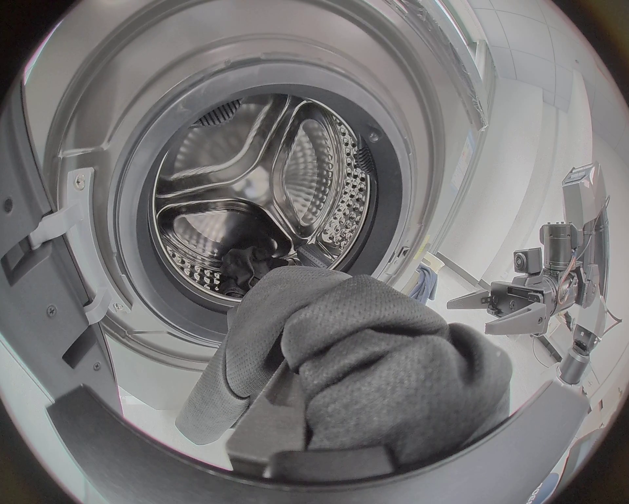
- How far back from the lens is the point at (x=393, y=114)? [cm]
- 12.4 centimeters
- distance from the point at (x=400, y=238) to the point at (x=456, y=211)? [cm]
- 229.5 centimeters
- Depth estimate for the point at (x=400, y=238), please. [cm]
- 24.1 centimeters
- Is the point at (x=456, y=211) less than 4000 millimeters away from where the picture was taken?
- yes
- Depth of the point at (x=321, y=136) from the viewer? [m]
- 0.402 meters
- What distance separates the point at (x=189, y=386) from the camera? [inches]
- 8.0 inches
